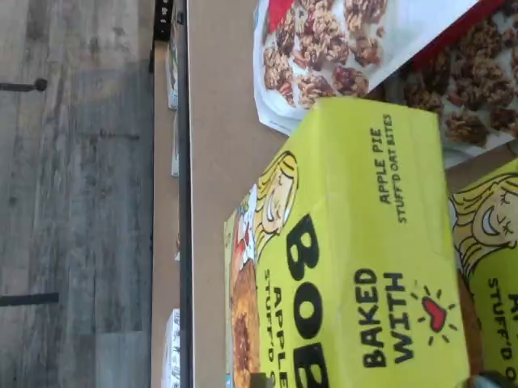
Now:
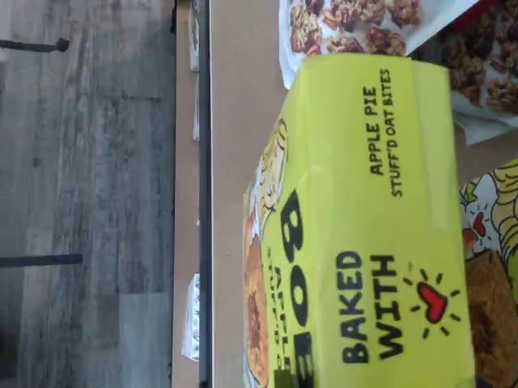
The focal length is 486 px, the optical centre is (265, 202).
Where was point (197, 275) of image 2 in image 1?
[176, 310]
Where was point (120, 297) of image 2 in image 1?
[96, 337]
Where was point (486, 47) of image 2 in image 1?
[443, 83]
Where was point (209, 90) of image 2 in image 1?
[187, 125]
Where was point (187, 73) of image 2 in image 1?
[165, 111]
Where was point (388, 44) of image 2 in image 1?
[352, 82]
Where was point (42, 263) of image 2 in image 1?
[17, 302]
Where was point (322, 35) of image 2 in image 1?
[293, 73]
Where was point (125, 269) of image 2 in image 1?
[102, 307]
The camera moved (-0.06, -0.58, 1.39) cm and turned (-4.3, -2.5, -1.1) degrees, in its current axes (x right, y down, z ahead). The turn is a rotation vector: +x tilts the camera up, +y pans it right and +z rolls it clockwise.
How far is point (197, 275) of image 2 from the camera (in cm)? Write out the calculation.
Match in image 1: (176, 310)
Lens distortion: small
Without the rotation = (176, 310) rotated by (4.3, 2.5, 1.1) degrees = (197, 270)
Parallax in y = 270 - 275 = -5 px, too small to triangulate
Estimated depth ≈ 75.0 cm
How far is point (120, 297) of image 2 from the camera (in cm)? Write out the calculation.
Match in image 1: (96, 337)
Lens distortion: small
Without the rotation = (96, 337) rotated by (4.3, 2.5, 1.1) degrees = (120, 294)
Parallax in y = 294 - 297 = -3 px, too small to triangulate
Estimated depth ≈ 95.4 cm
